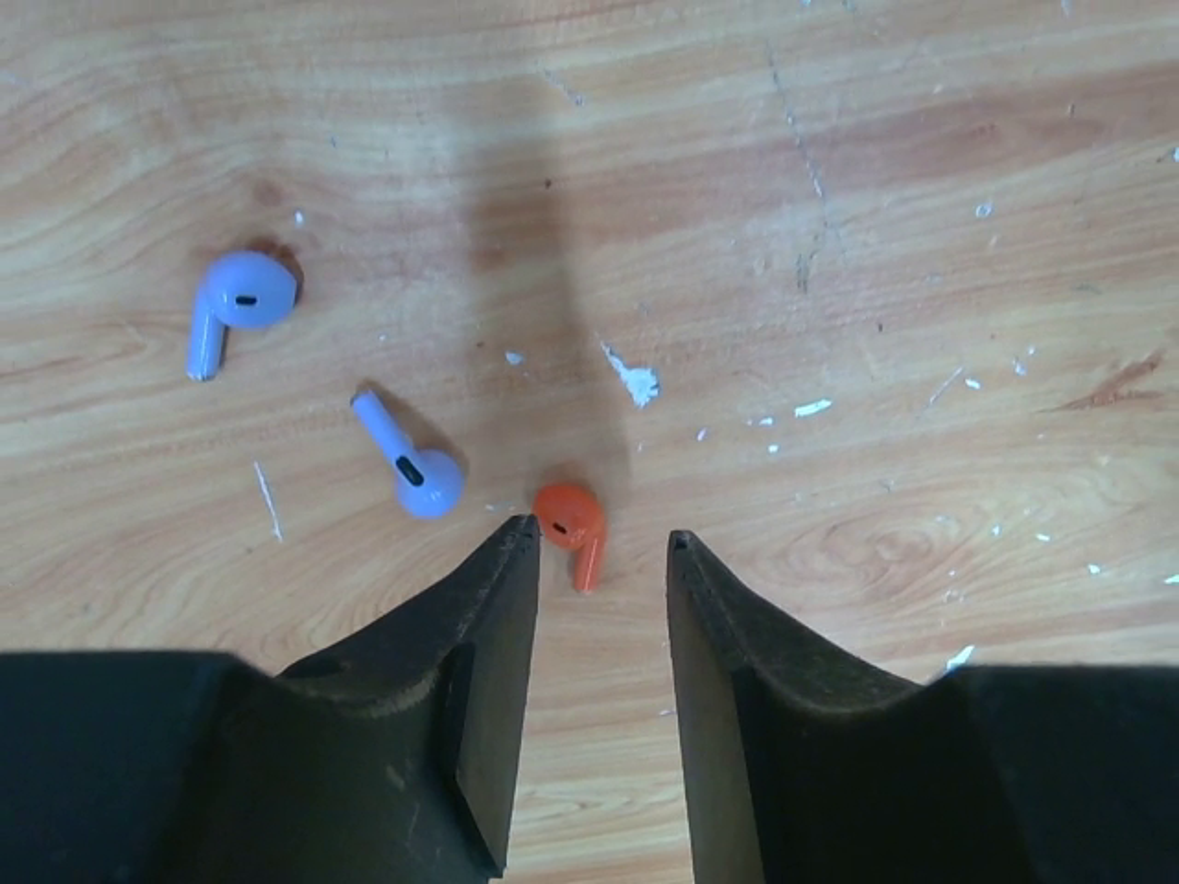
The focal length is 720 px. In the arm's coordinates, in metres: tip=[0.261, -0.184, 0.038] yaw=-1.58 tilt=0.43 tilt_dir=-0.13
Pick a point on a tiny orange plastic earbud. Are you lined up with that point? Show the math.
Tiny orange plastic earbud: pixel (571, 514)
Where the gripper would land: (593, 475)
Offset right in the image ≈ -0.005 m
Offset up in the image ≈ -0.009 m
Image right, in the arm's axes = (cos(yaw), sin(yaw)) = (cos(-1.58), sin(-1.58)) = (-0.009, -1.000)
Image up, in the arm's axes = (-sin(yaw), cos(yaw)) = (1.000, -0.009)
Move = offset right × image right + offset up × image up = -0.005 × (-0.009, -1.000) + (-0.009) × (1.000, -0.009) = (-0.009, 0.005) m
New position = tip + move = (0.261, -0.184) + (-0.009, 0.005) = (0.252, -0.179) m
Length of the move = √((-0.009)² + 0.005²) = 0.010 m
Lined up (within 0.02 m)? 0.010 < 0.02, so yes
